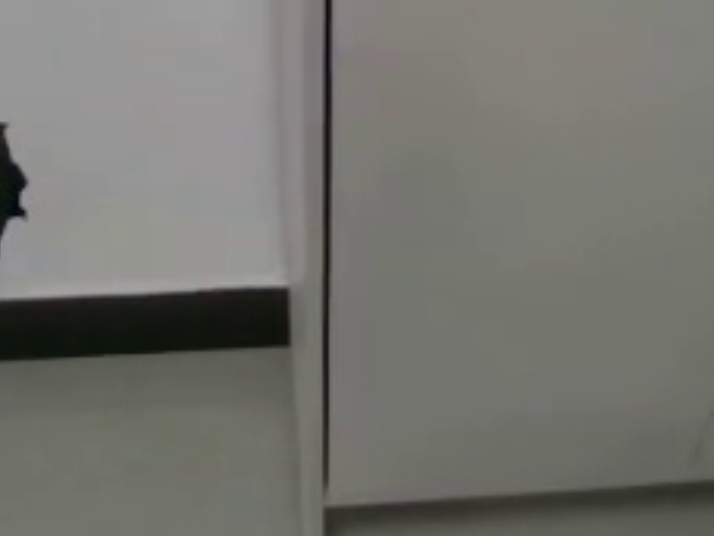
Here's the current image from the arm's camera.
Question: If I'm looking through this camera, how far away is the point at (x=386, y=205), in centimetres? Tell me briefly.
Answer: 45.4 centimeters from the camera.

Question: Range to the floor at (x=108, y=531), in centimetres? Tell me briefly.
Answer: About 73.9 centimeters.

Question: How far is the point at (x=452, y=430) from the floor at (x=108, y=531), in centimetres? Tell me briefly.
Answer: About 29.8 centimeters apart.

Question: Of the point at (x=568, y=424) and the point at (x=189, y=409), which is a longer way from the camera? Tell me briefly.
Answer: Farther: the point at (x=189, y=409)

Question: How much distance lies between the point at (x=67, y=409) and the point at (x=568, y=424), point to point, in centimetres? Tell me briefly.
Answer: approx 40.4 centimeters

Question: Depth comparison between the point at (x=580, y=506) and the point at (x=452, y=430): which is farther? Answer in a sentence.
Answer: The point at (x=580, y=506) sits farther back.

